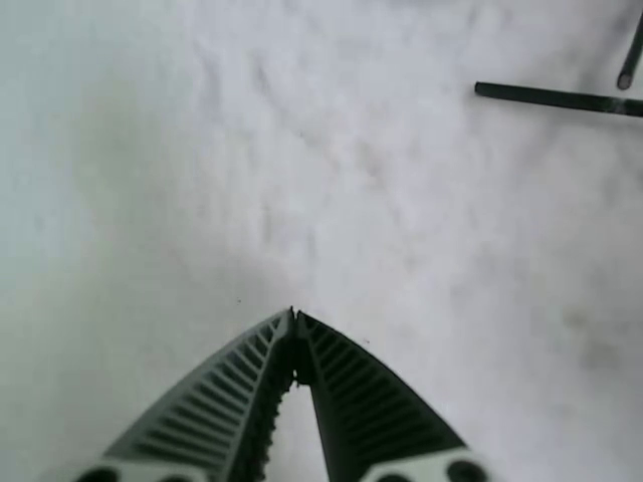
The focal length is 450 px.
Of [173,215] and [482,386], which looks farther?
[173,215]

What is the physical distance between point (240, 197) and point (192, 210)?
0.065ft

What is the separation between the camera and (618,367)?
0.445 feet

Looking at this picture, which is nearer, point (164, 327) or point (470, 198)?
point (470, 198)

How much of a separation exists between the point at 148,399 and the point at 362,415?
0.112 m

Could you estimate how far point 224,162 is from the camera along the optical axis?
0.169 m

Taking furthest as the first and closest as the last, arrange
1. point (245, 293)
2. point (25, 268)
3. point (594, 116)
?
point (25, 268) → point (245, 293) → point (594, 116)

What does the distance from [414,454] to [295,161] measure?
10.8 centimetres

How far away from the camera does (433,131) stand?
0.495ft

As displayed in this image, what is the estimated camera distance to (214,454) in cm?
7.9

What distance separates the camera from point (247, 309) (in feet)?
0.538

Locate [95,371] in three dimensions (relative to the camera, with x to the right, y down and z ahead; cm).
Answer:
(-8.8, 5.0, 17.7)

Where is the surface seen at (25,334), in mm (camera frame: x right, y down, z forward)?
(-121, 38, 186)

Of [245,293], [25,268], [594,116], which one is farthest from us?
[25,268]

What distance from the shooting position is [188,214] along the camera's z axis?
0.171 metres

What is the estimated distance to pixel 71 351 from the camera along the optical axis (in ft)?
0.591

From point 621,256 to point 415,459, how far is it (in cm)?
9.9

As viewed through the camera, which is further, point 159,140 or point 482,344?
point 159,140

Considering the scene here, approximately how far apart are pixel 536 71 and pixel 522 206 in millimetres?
43

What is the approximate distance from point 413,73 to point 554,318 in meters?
0.091

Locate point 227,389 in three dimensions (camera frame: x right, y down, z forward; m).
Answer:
(-0.020, 0.031, 0.095)

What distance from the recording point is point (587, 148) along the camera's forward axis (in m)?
0.140

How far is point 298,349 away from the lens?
119 millimetres
